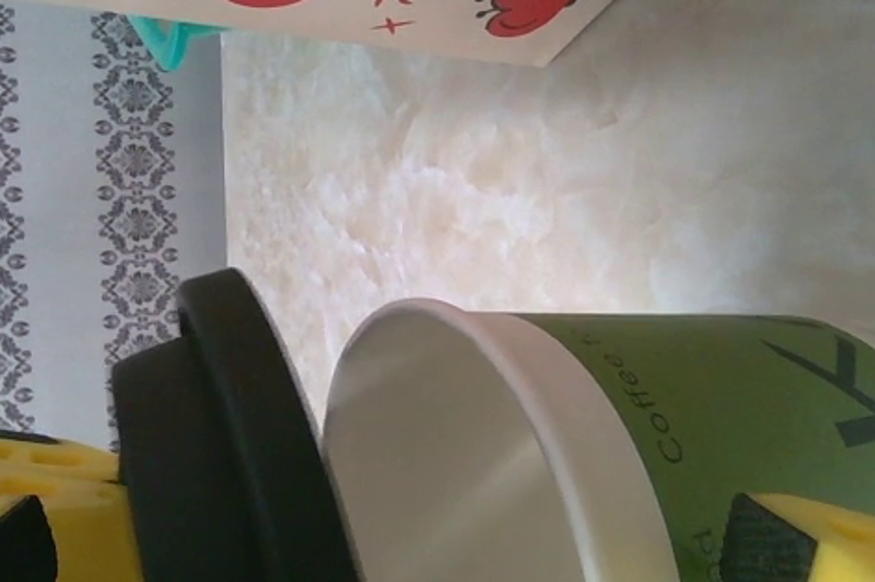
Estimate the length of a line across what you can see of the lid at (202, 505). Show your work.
Actual size ≈ 2.2 cm
Edges: (133, 523), (327, 475)
Size in the image = √((327 - 133)² + (523 - 475)²) = 200 px
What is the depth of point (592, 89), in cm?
23.4
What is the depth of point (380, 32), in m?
0.214
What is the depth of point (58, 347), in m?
0.659
